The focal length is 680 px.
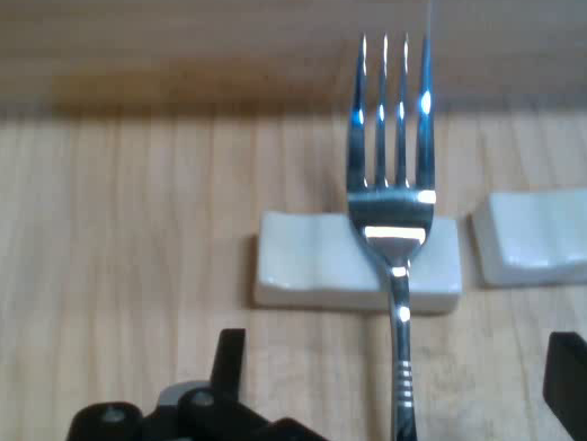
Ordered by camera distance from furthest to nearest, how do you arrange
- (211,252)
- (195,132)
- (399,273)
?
(195,132) > (211,252) > (399,273)

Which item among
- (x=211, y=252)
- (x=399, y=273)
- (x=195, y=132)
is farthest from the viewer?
(x=195, y=132)

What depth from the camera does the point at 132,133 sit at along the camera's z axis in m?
0.296

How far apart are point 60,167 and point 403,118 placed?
144 mm

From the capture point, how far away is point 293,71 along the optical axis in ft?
0.935

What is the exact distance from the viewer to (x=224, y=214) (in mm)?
279

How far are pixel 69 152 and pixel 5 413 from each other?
11.1 centimetres

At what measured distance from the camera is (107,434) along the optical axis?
0.113 meters

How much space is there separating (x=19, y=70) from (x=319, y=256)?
14.5 centimetres

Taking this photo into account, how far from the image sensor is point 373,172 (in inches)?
10.48

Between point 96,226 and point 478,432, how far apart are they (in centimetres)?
16.5

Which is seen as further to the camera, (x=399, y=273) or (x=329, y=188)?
(x=329, y=188)

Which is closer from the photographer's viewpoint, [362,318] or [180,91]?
[362,318]

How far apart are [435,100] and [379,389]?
0.133 m

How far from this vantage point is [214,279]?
0.869ft

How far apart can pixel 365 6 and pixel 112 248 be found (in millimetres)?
134

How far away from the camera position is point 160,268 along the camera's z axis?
26.6 cm

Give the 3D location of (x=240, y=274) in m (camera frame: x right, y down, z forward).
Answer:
(-0.021, 0.021, 0.266)

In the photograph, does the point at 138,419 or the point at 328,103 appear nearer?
the point at 138,419

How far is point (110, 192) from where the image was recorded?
0.282 meters

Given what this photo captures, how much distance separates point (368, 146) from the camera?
10.77 inches

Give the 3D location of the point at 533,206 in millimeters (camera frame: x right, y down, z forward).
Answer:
(92, -5, 267)

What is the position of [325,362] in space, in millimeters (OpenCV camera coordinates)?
(12, 52, 250)
